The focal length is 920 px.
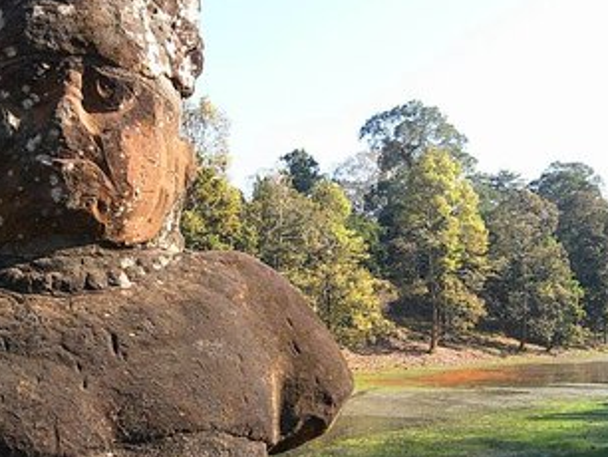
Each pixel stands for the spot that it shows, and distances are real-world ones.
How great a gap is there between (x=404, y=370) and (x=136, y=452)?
32.4 metres

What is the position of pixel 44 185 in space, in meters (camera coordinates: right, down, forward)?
(-0.56, -0.09, 1.99)

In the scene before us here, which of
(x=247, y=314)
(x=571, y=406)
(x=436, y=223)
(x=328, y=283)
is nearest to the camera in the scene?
(x=247, y=314)

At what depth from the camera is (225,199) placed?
76.5 feet

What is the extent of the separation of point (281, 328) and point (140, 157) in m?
0.59

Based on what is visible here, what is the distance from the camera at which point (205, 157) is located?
24.9 m

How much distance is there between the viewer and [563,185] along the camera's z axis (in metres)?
69.9

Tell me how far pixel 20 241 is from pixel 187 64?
651mm

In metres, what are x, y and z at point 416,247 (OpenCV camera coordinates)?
(4.93, 0.85, 40.30)

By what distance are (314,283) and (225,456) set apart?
27.1 m

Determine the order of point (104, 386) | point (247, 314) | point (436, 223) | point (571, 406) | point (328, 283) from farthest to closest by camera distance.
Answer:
point (436, 223)
point (328, 283)
point (571, 406)
point (247, 314)
point (104, 386)

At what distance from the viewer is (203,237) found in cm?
2275

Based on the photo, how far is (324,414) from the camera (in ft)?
7.83

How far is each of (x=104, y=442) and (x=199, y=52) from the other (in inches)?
42.4

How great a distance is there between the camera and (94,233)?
2.07 m

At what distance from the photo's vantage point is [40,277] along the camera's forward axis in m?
2.00

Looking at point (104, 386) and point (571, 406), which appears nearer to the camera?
point (104, 386)

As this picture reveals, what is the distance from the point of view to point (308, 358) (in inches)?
93.8

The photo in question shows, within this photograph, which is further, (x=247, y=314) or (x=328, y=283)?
(x=328, y=283)

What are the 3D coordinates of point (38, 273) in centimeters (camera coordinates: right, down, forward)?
(-58, 10, 200)

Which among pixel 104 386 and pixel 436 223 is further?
pixel 436 223

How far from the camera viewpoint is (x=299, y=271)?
29.0 metres

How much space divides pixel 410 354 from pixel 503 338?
9007 millimetres
